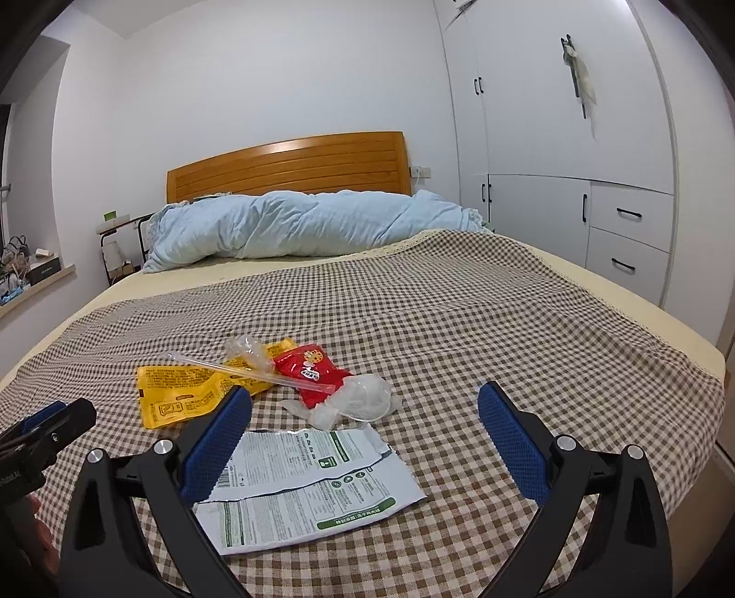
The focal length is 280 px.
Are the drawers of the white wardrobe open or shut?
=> Shut
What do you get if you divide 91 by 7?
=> Dividing 91 by 7 gives 13.
how far the point at (377,158) from the point at (554,442)
(Unit: millimeters)
=> 2015
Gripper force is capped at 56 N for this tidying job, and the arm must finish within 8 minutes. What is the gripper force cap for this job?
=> 56 N
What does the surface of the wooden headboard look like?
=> It is a glossy orange-brown wood with horizontal lines running across it.
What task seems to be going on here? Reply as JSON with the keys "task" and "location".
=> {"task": "picking up empty wrappers and plastic litter", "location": "on a bed"}
